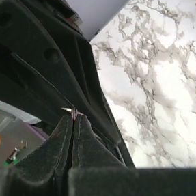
**Question:** farther from camera: point (68, 135) or point (71, 42)?
**Answer:** Point (71, 42).

**Question:** farther from camera: point (121, 5) or point (113, 73)?
**Answer:** Point (121, 5).

**Question:** farther from camera: point (35, 7) or point (125, 50)?
**Answer:** Point (125, 50).

**Question:** distance from camera to point (137, 13)?
**Answer:** 0.653 meters.

**Question:** Length of the straight line joining point (71, 42) and point (35, 7)?
**Answer:** 0.046 meters.

